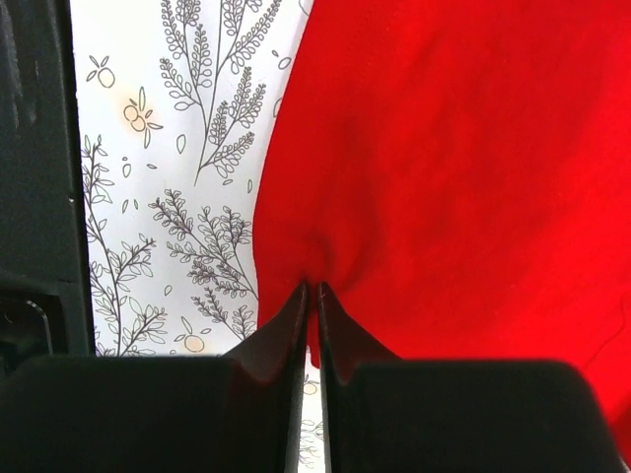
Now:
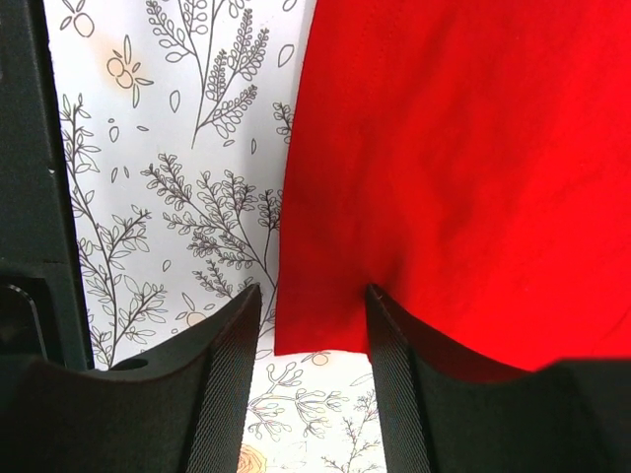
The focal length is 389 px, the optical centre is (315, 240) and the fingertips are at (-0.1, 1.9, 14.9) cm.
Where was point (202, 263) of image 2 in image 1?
[200, 290]
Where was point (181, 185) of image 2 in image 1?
[184, 218]
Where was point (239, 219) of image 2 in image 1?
[235, 251]
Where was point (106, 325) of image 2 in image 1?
[111, 343]
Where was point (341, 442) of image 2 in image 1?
out of view
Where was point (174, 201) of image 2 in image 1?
[176, 232]
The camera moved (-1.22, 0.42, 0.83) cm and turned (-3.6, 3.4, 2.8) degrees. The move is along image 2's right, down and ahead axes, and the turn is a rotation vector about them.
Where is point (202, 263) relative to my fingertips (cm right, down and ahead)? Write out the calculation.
In image 1: (200, 290)
Lens distortion: small
Without the rotation = (200, 290) rotated by (3.6, -3.4, -2.8) degrees = (177, 272)
Disparity in x = 177 - 202 = -25 px
Pixels from centre = 177 - 315 = -138 px
Depth = (focal length × move right - pixels from centre × move ahead) / disparity = (389 × (-1.22) - (-138) × 0.83) / (-25) = (-474.58 - (-114.54)) / (-25) = -360.04 / (-25) = 14.4 cm
Right of the camera = (x - centre x) × depth / focal length = (202 - 315) × 14.4 / 389 = -4.2 cm
Down from the camera = (y - centre y) × depth / focal length = (263 - 240) × 14.4 / 389 = 0.9 cm
Offset = (right, down, depth) - fingertips = (-4.2, 0.9, 14.4) - (-0.1, 1.9, 14.9) = (-4.1, -1.0, -0.5) cm
Would closing now pinch that exact spot? maybe
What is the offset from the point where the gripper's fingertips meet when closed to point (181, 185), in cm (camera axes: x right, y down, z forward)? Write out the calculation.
In image 1: (184, 218)
Lens distortion: small
Without the rotation = (184, 218) rotated by (3.6, -3.4, -2.8) degrees = (155, 200)
Disparity in x = 155 - 181 = -26 px
Pixels from centre = 155 - 315 = -160 px
Depth = (focal length × move right - pixels from centre × move ahead) / disparity = (389 × (-1.22) - (-160) × 0.83) / (-26) = (-474.58 - (-132.8)) / (-26) = -341.78 / (-26) = 13.1 cm
Right of the camera = (x - centre x) × depth / focal length = (181 - 315) × 13.1 / 389 = -4.5 cm
Down from the camera = (y - centre y) × depth / focal length = (185 - 240) × 13.1 / 389 = -1.9 cm
Offset = (right, down, depth) - fingertips = (-4.5, -1.9, 13.1) - (-0.1, 1.9, 14.9) = (-4.4, -3.8, -1.8) cm
Would closing now pinch that exact spot? no
